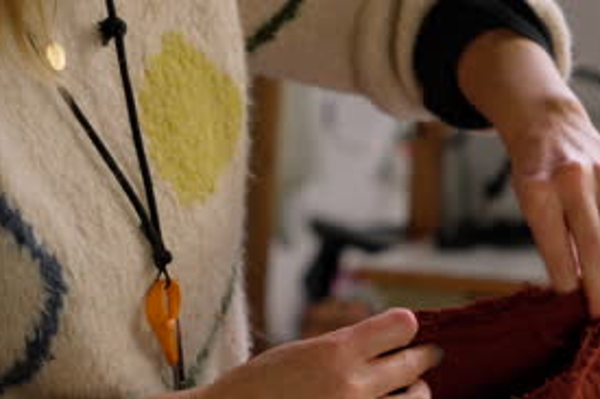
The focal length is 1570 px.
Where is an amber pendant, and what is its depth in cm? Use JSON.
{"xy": [166, 321], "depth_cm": 90.5}
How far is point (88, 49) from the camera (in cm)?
88.9
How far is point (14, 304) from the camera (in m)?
0.813
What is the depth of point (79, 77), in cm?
88.2
